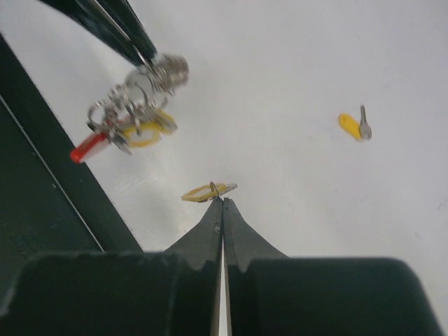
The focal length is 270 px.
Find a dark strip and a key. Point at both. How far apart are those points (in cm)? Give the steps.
Dark strip: at (21, 94), depth: about 29.5 cm
Key: at (365, 129), depth: about 41.4 cm
Gap across the image: about 43.6 cm
Depth gap = 41.4 - 29.5 = 11.9 cm
Distance = sqrt(gap across the image^2 + depth gap^2) = sqrt(43.6^2 + 11.9^2) = 45.2 cm
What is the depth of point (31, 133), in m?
0.293
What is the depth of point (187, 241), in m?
0.087
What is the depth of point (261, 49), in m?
0.381
